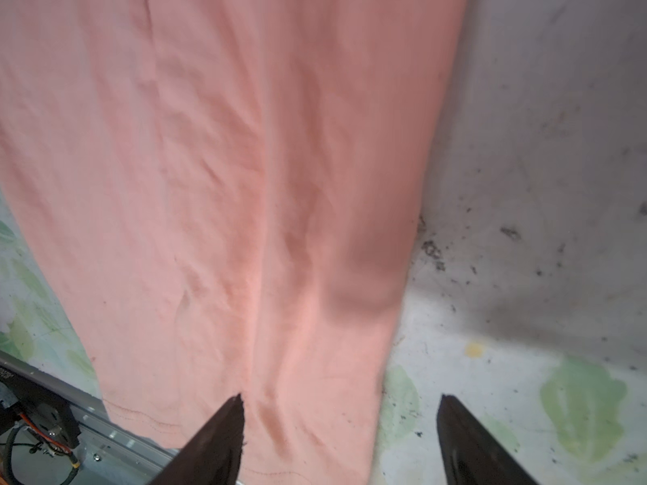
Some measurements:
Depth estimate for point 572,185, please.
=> Around 3.2 inches.
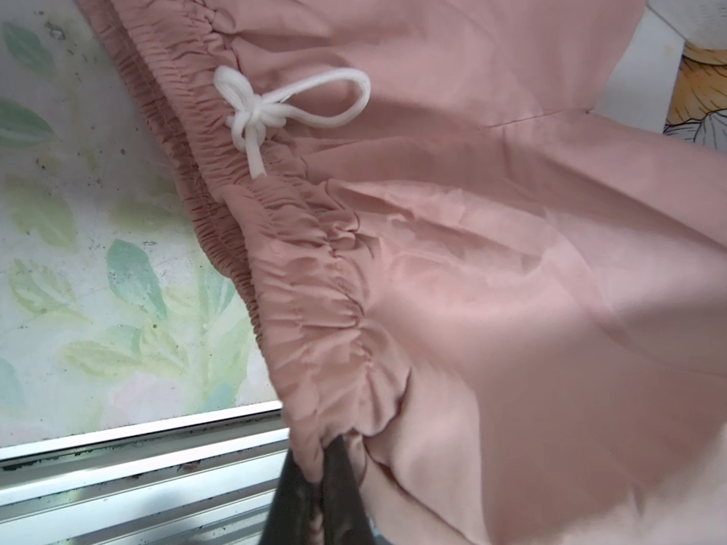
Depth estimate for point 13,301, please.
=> Around 5.8 inches.
